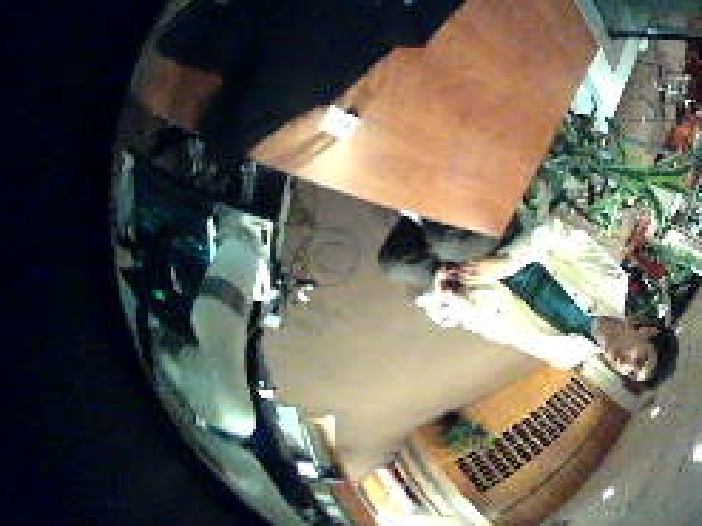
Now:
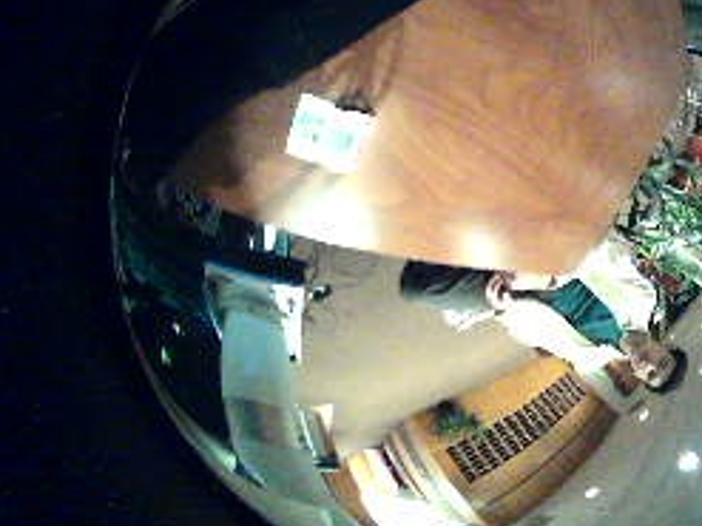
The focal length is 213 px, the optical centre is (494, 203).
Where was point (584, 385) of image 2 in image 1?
[591, 387]
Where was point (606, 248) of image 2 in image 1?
[559, 227]
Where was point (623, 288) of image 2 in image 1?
[583, 268]
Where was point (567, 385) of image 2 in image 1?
[574, 389]
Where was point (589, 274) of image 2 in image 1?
[546, 255]
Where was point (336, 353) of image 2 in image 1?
[330, 358]
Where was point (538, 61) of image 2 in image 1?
[393, 63]
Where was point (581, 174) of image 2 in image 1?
[460, 135]
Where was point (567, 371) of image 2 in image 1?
[572, 375]
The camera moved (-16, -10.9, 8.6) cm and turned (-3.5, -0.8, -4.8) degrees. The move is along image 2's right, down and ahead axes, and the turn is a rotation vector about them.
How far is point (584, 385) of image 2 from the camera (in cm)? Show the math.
Same point in image 1: (591, 387)
Lens distortion: too large to triangulate
Depth ≈ 429.9 cm
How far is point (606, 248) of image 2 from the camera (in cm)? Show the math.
Same point in image 1: (559, 227)
Lens distortion: too large to triangulate
Depth ≈ 73.8 cm
